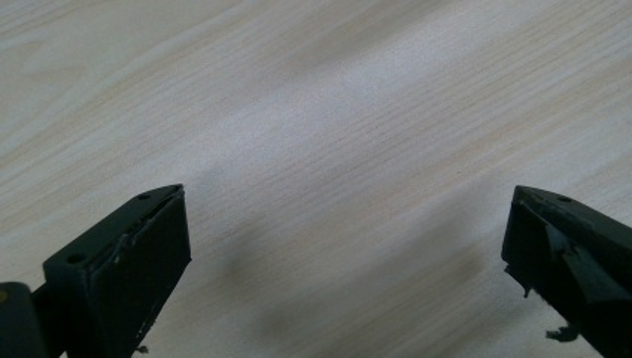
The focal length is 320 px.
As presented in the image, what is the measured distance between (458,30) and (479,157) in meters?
0.052

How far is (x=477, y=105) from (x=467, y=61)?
1.8cm

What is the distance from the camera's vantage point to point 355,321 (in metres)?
0.110

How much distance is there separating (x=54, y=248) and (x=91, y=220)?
1.7 centimetres

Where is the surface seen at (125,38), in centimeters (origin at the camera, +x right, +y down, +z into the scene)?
(-8.1, -6.0, 13.7)

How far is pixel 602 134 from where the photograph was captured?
0.374 feet

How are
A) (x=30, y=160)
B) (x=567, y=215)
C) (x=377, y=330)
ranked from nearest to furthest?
1. (x=567, y=215)
2. (x=377, y=330)
3. (x=30, y=160)

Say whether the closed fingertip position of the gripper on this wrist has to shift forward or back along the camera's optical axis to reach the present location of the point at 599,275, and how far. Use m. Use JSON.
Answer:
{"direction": "back", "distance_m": 0.056}

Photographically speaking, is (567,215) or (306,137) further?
(306,137)

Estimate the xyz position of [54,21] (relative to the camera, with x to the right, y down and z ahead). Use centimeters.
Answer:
(-11.5, -6.9, 14.1)

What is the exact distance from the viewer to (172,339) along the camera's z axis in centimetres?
11.3

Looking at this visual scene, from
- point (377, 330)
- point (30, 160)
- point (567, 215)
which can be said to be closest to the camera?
point (567, 215)

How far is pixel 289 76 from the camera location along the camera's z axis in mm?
128

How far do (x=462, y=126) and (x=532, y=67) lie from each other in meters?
0.036

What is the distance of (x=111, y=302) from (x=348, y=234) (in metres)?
0.074

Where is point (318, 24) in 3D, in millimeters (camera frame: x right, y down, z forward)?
(1, -63, 132)

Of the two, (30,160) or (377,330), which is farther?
(30,160)

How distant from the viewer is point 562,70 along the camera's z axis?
120mm

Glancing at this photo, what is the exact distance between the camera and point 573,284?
62 millimetres

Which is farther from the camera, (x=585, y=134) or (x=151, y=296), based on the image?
(x=585, y=134)

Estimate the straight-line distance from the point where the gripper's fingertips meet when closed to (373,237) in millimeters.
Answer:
17

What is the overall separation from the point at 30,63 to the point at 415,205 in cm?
17.0

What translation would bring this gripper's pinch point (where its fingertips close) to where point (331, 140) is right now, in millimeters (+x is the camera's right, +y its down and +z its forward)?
(-4, -22, 9)

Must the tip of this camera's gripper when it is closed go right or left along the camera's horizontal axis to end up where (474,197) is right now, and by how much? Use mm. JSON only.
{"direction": "right", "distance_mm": 47}

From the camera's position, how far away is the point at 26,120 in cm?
13.3

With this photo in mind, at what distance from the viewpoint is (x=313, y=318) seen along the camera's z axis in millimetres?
111

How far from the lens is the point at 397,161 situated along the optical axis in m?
0.119
